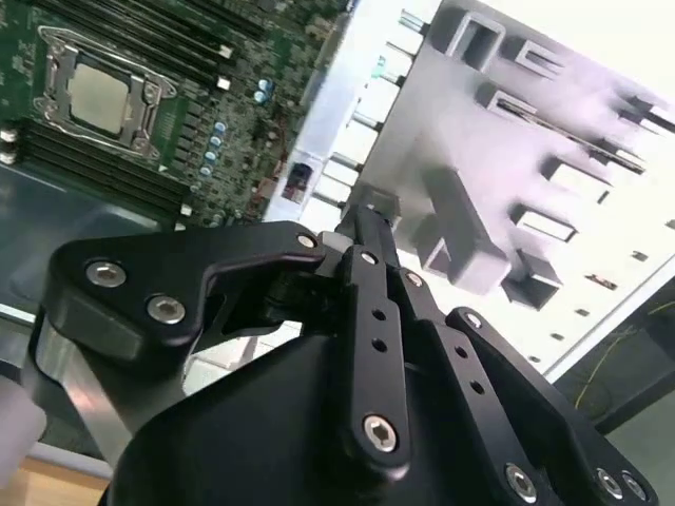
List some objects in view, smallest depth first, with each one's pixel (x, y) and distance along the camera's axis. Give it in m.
metal server chassis: [383, 397]; 0.073 m
gray plastic holder: [477, 38]; 0.293 m
gray plastic holder: [528, 54]; 0.296 m
green motherboard: [190, 112]; 0.325 m
black memory slot: [37, 135]; 0.341 m
gray plastic holder: [385, 202]; 0.366 m
gray plastic holder: [541, 283]; 0.393 m

